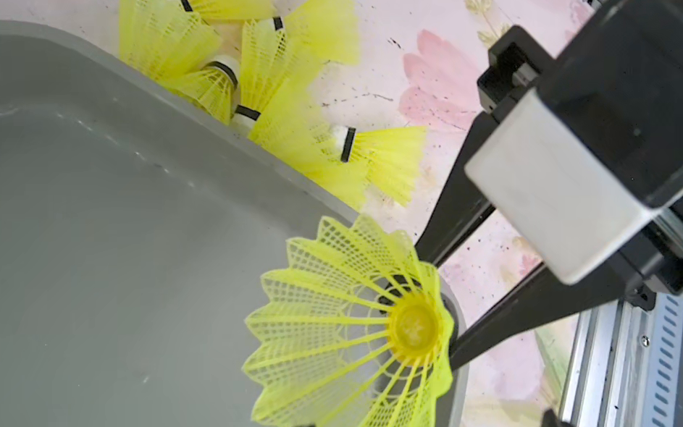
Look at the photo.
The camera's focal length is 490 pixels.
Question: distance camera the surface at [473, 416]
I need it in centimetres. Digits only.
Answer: 38.3

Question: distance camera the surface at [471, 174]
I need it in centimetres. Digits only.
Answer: 9.5

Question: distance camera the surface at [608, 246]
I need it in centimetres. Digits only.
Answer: 8.0

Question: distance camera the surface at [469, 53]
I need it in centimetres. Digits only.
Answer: 47.6

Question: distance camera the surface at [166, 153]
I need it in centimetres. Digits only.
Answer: 34.6

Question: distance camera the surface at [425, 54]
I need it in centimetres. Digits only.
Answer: 45.7

